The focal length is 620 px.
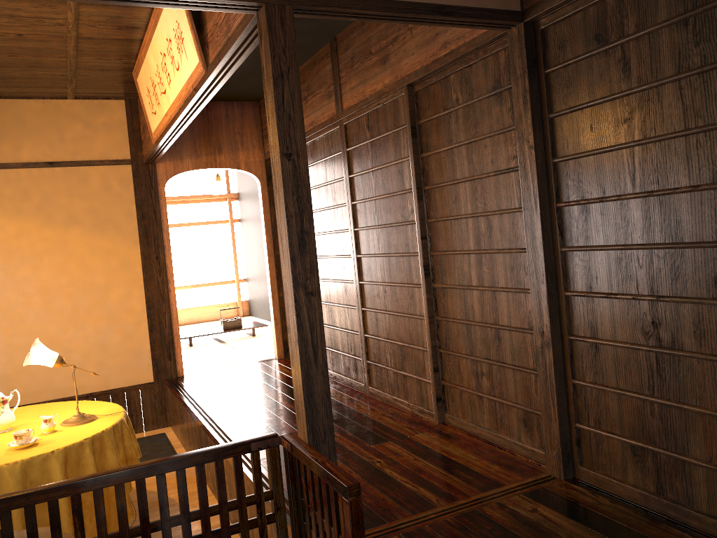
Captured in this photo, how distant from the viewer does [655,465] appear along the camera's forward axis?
2363 millimetres

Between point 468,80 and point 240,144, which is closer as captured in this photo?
point 468,80

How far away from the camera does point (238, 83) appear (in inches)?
213

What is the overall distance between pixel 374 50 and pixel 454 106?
2.88 feet

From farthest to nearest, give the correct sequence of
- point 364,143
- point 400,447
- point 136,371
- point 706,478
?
1. point 136,371
2. point 364,143
3. point 400,447
4. point 706,478

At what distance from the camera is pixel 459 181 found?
3313 mm

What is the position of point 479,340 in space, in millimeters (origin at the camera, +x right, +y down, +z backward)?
(646, 480, -3320)

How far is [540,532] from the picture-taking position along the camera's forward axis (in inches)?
90.2

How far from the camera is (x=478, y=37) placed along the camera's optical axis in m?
2.96

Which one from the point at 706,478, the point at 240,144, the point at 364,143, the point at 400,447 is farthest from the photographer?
the point at 240,144

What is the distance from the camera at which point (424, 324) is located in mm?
3734

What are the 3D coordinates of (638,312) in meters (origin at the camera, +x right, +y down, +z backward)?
(1.07, 0.23, -2.37)

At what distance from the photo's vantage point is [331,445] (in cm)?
226

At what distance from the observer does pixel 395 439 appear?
11.4 feet

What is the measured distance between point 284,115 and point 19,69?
3322 mm

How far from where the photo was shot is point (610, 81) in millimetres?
2380

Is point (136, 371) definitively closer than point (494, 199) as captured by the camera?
No

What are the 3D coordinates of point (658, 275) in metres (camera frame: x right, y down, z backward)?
(1.10, 0.09, -2.27)

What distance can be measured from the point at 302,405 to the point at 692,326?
1.40 m

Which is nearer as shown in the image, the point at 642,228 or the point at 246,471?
the point at 642,228

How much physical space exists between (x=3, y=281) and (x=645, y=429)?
197 inches

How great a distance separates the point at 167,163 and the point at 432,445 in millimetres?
3796

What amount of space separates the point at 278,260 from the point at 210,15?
351 centimetres
